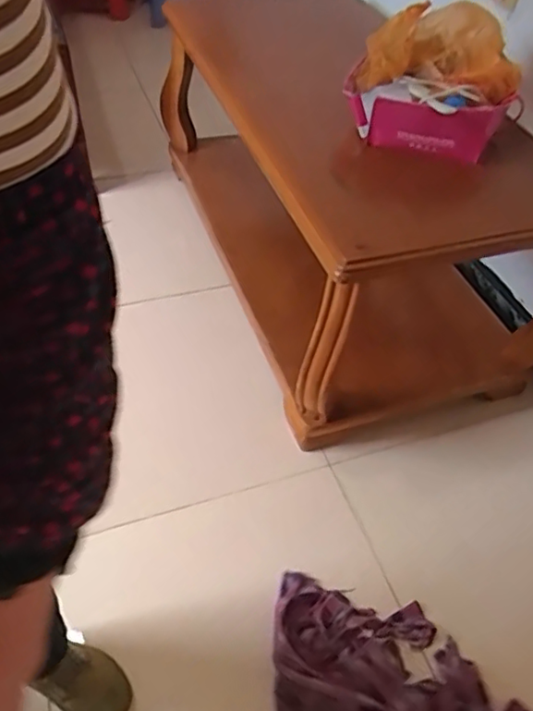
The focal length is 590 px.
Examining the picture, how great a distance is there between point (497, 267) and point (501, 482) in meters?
0.558

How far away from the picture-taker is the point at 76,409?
1.054ft

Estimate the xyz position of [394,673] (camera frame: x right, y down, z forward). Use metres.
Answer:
(0.215, 0.531, 0.982)

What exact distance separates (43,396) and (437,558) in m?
1.498

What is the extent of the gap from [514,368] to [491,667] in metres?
0.718

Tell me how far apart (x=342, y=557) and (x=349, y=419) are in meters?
0.270

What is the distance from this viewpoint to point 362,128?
3.578ft

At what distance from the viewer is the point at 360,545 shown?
45.04 inches

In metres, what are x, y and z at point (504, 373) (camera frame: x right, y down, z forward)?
(0.500, 0.039, 1.235)

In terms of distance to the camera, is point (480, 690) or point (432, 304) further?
point (432, 304)

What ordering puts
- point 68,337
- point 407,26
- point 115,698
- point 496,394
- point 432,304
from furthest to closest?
point 496,394, point 432,304, point 407,26, point 115,698, point 68,337

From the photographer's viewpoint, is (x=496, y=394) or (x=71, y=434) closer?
(x=71, y=434)

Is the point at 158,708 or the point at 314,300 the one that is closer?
the point at 158,708

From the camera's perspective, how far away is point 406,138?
1070mm

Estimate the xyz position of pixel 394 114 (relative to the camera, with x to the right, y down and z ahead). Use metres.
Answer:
(0.229, -0.430, 1.055)

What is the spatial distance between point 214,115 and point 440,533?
1.373 m

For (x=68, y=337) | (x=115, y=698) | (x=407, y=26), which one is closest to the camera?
(x=68, y=337)

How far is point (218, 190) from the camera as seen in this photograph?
6.423 feet

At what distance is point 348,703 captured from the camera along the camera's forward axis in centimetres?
87.9

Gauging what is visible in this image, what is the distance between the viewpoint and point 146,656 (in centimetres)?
103.5

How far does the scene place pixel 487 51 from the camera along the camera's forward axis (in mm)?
1109

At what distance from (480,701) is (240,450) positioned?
633 millimetres

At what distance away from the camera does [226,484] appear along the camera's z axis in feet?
4.011
